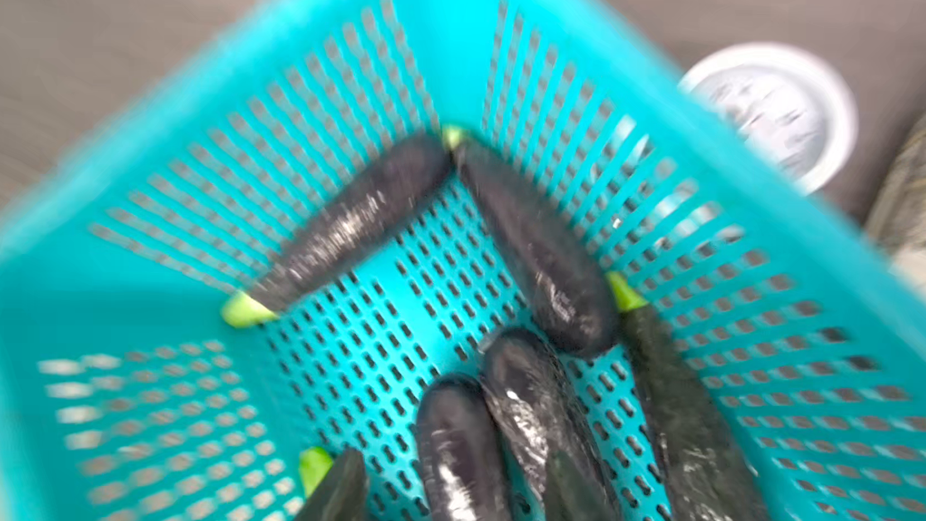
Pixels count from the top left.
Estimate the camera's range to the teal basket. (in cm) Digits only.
16.3
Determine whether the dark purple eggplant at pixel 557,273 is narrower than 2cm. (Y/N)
N
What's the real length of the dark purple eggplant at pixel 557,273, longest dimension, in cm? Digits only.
11.5
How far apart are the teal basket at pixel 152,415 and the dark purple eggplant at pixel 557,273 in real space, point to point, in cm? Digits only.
19.1
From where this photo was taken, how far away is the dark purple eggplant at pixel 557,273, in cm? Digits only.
18.4
